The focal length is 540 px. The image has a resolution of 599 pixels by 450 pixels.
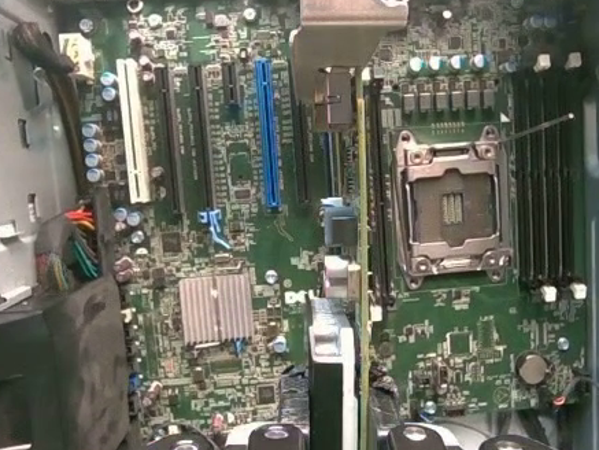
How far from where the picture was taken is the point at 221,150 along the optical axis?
0.343 metres

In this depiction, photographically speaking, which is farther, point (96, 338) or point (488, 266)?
point (488, 266)

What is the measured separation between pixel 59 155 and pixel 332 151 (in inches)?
6.46

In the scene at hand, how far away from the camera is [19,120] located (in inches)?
10.84

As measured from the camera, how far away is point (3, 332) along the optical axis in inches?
8.47

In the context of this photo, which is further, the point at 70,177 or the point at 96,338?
the point at 70,177

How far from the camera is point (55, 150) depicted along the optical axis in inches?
12.43

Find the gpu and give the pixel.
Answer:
(361,236)

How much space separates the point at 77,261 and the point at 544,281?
11.46 inches

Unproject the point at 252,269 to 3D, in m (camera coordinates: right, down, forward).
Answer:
(-0.030, 0.029, 0.351)

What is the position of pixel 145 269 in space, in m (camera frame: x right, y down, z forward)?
(-0.098, 0.029, 0.347)

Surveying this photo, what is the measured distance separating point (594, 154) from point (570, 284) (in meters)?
0.087

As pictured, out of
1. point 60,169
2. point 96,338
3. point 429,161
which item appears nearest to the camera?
point 96,338

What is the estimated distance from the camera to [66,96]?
0.325 metres

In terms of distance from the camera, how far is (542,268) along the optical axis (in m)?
0.356

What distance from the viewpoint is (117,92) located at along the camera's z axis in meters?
0.333

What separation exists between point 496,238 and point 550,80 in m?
0.107

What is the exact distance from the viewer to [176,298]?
0.350m
